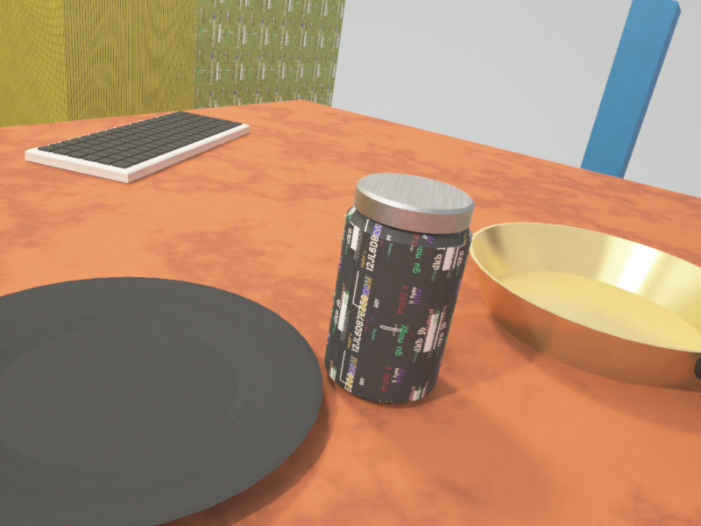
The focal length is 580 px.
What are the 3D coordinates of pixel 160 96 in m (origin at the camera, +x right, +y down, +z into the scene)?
(-0.656, -0.574, 2.020)

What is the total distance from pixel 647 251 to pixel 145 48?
177.2cm

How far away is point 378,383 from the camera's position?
13.56 inches

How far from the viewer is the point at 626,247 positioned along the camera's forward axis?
586mm

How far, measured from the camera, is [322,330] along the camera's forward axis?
1.398 ft

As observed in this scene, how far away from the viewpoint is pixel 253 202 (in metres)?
0.661

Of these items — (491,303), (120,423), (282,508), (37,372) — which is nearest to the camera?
(282,508)

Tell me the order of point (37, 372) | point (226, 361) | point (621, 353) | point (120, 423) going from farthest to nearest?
point (621, 353) → point (226, 361) → point (37, 372) → point (120, 423)

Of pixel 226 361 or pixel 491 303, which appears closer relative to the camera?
pixel 226 361

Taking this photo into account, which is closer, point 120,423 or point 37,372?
point 120,423

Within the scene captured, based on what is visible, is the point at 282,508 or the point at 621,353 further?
the point at 621,353

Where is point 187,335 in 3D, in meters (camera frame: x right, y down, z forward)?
(-0.108, 0.048, 0.387)

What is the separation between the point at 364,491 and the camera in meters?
0.290

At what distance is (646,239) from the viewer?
2.484 ft

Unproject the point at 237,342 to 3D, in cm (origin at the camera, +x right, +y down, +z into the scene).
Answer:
(-7.3, 5.2, 38.1)

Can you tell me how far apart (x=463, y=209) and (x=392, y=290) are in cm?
5.8

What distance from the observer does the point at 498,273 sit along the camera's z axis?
0.558 meters

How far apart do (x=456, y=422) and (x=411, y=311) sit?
0.080 meters

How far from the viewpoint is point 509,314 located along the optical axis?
450 mm

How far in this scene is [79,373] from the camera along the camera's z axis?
334mm

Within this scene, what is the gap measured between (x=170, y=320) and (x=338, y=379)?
0.125 meters

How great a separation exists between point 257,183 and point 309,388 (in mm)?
439

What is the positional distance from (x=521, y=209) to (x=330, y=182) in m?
0.263
